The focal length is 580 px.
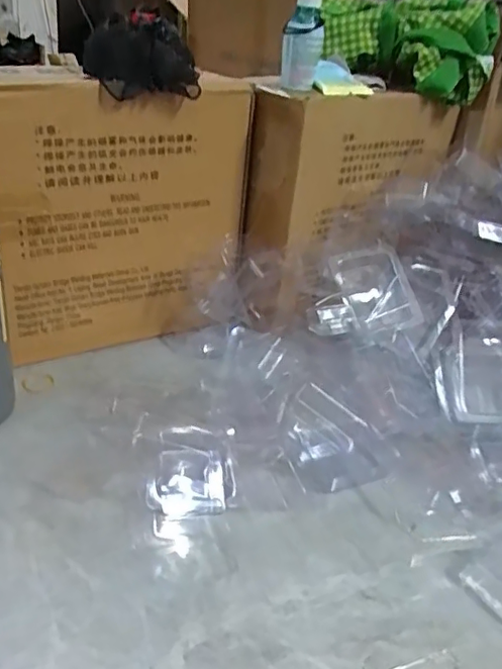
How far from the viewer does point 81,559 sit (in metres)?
0.408

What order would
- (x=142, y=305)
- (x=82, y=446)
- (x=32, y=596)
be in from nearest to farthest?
(x=32, y=596), (x=82, y=446), (x=142, y=305)

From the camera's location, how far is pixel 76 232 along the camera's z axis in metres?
0.567

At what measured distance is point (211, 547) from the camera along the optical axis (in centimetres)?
42.7

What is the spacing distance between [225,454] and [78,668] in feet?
0.687

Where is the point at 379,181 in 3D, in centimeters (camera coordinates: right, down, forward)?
(15.3, -18.4, 69.9)

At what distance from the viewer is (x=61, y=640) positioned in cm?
35.5

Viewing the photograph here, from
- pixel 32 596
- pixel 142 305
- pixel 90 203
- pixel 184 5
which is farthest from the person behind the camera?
pixel 184 5

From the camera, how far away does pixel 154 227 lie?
0.612 m

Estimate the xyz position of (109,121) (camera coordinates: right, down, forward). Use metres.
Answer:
(-0.131, -0.196, 0.529)

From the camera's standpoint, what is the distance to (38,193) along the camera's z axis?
0.521m

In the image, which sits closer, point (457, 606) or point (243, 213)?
point (457, 606)

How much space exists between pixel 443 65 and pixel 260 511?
531 millimetres

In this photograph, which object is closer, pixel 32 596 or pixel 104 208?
pixel 32 596

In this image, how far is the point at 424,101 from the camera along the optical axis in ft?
2.248

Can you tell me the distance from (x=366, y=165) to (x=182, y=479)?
1.360 ft

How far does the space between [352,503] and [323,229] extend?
12.81 inches

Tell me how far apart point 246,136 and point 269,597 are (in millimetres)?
452

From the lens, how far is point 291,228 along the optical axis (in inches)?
25.41

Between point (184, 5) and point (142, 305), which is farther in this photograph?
point (184, 5)

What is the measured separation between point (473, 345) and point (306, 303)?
0.196 m

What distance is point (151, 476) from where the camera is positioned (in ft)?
1.565

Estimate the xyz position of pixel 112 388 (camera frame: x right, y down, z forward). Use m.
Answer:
(-0.136, 0.053, 0.563)
